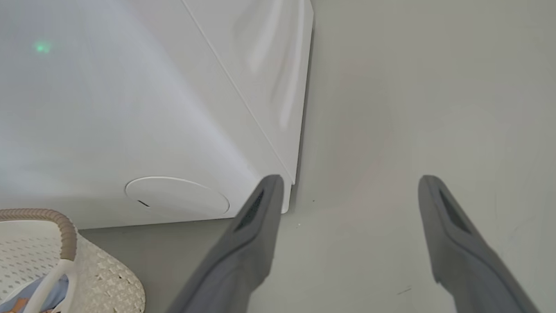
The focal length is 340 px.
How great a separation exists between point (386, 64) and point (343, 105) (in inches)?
3.79

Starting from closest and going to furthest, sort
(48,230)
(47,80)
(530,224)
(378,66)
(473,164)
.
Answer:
(47,80) < (530,224) < (473,164) < (48,230) < (378,66)

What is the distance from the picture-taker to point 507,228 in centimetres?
30.9

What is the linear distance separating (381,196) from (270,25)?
233 mm

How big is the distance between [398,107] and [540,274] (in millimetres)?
248

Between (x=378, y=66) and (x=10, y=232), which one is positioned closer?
(x=10, y=232)

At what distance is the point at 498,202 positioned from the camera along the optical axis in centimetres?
32.4

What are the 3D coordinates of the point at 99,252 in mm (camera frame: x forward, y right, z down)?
(374, -174, 94)

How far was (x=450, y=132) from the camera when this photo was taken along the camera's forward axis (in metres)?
0.387

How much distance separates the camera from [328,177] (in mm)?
421

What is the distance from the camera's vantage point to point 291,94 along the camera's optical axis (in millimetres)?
431

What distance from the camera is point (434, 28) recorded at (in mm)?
487

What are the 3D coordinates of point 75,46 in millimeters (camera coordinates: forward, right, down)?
(216, -119, -66)

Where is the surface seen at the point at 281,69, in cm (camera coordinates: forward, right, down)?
(40.3, 0.4, -10.4)

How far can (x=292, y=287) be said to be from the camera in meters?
0.369

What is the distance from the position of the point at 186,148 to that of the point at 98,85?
0.081 meters

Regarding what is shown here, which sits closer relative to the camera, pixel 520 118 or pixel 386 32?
pixel 520 118

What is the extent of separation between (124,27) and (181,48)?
0.125ft

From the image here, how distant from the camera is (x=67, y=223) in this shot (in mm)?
347

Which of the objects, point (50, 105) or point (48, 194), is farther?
point (48, 194)

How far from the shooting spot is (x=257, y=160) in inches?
12.88

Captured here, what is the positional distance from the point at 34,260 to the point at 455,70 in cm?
59.8

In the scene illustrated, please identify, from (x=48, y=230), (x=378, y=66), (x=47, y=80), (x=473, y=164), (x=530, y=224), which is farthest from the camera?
(x=378, y=66)
